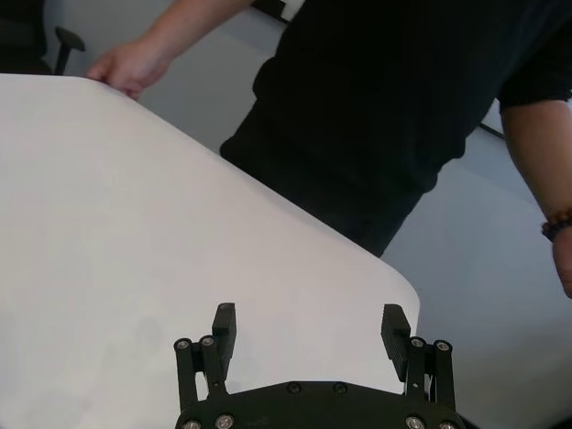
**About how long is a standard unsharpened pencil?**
About 19 centimetres

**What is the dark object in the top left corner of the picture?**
An office chair

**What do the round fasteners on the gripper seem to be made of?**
Metal

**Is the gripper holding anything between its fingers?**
No, nothing

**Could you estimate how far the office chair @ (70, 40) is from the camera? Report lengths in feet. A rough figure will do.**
5 feet

